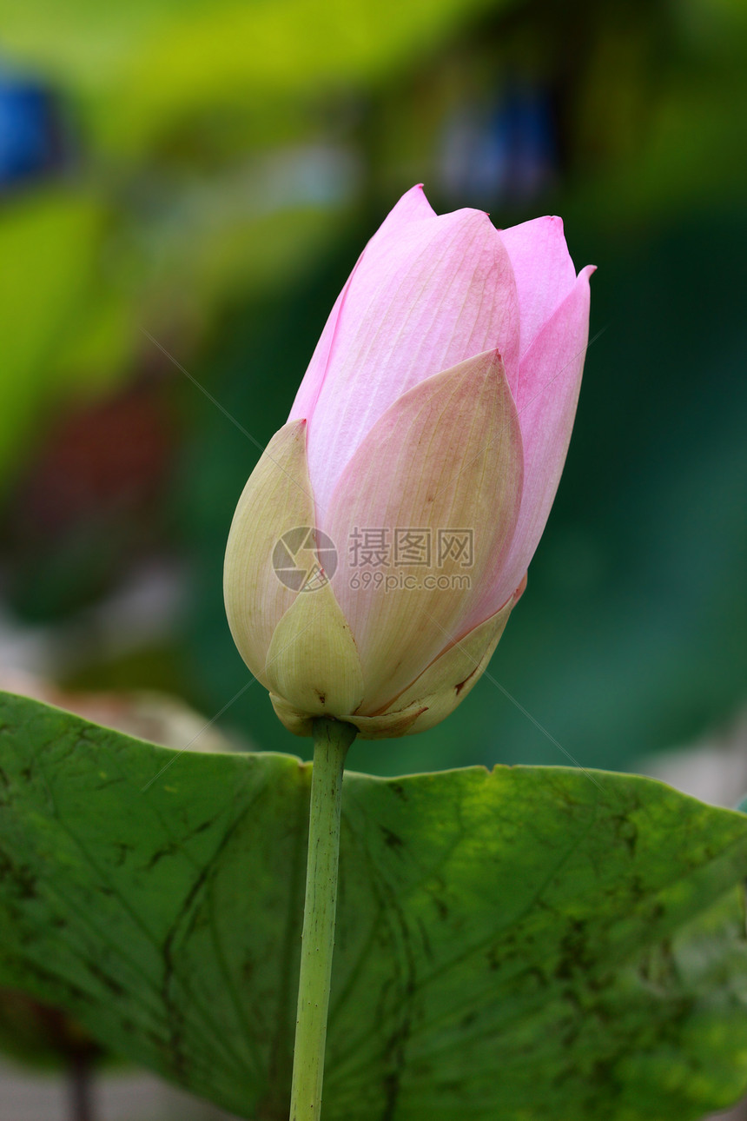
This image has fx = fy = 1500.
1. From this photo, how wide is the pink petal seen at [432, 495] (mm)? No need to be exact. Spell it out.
Thirty-four millimetres.
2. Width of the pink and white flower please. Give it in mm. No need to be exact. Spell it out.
Fifty-four millimetres.
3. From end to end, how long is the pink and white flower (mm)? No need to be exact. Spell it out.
One hundred six millimetres.
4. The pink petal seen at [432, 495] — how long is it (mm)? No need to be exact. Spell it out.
Seventy-three millimetres.
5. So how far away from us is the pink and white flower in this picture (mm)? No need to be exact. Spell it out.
Two hundred eighty-six millimetres.
